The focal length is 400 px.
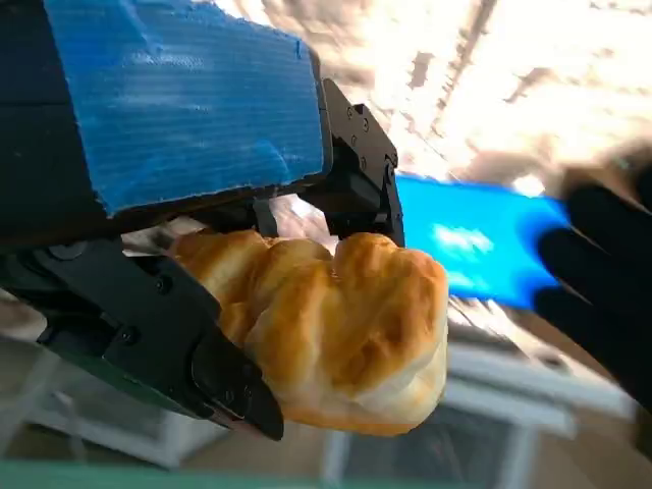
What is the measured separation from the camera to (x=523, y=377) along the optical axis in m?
0.948

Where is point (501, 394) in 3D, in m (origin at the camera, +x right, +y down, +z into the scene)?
(0.433, 0.361, 0.970)

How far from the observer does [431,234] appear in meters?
1.205

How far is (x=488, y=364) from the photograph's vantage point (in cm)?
96.2

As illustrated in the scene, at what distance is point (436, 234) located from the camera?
1205 millimetres

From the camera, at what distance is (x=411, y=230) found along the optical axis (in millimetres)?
1211

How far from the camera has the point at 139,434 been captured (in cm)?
127.9

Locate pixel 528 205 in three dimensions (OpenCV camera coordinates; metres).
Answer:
(0.615, -0.127, 1.202)

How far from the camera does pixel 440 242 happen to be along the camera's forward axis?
119.7 centimetres

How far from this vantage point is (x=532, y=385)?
945 mm

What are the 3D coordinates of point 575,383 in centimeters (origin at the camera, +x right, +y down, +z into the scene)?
(59.3, 32.3, 93.7)

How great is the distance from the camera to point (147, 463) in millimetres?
1284
